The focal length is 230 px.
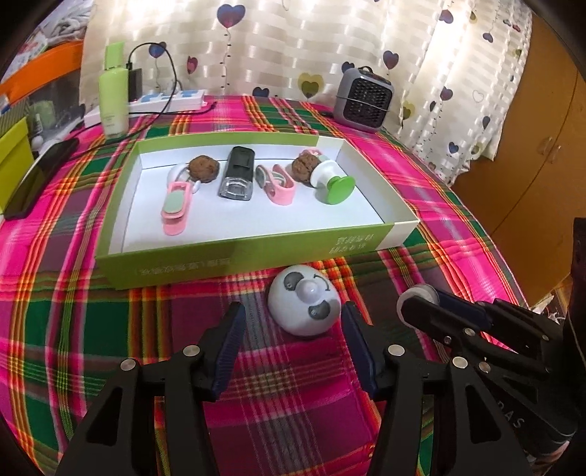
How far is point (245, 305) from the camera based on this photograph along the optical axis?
0.134 m

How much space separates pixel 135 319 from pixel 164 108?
0.346 meters

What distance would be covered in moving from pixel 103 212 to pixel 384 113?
503 mm

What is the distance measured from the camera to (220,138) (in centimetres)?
20.3

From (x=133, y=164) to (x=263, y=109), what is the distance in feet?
1.019

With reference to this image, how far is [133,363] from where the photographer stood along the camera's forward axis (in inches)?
2.44

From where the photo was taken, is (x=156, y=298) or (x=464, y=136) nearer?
(x=156, y=298)

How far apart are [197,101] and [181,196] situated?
29.5cm

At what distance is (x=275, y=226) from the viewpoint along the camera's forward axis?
0.596 ft

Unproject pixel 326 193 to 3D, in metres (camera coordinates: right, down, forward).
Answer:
(0.031, -0.052, 0.202)

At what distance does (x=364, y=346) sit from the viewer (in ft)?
0.259

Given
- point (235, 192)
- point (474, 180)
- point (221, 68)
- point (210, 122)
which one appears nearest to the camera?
point (235, 192)

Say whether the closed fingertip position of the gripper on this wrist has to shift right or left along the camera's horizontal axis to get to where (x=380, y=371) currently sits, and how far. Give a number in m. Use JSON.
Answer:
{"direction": "right", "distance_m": 0.031}

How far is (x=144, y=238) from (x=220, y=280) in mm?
72

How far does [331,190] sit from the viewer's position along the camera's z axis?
0.200 meters

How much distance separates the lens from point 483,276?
8.35 inches

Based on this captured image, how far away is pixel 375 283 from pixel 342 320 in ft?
0.229

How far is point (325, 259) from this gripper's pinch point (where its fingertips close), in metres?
0.052

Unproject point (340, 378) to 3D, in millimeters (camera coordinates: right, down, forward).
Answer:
(28, 77, 117)

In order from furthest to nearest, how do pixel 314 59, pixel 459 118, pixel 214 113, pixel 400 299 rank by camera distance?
pixel 459 118 → pixel 314 59 → pixel 214 113 → pixel 400 299

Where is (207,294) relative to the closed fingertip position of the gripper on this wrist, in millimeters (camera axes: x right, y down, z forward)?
(-53, -6, 2)

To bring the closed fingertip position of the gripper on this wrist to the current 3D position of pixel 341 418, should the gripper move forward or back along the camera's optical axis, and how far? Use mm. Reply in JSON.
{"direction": "back", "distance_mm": 30}

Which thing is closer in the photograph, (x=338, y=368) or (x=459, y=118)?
(x=338, y=368)

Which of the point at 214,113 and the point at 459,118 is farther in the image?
the point at 459,118

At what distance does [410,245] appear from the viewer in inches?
8.20

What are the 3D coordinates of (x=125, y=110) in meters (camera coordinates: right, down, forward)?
(-0.249, -0.207, 0.217)

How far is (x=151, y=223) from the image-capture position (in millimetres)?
154
